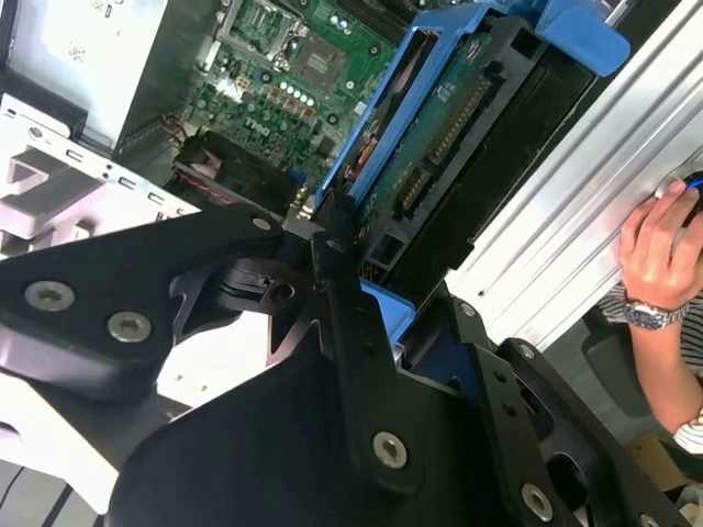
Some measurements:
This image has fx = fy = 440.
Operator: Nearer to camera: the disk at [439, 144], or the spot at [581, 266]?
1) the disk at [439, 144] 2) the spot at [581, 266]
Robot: 1
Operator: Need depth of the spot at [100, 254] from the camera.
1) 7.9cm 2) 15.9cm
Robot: 1
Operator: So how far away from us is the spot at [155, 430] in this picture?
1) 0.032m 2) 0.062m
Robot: 2
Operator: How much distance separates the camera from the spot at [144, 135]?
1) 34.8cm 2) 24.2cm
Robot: 1
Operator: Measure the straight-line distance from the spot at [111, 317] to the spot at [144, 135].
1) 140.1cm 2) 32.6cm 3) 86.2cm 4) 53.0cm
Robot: 2
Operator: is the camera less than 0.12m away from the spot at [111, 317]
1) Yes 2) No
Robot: 1
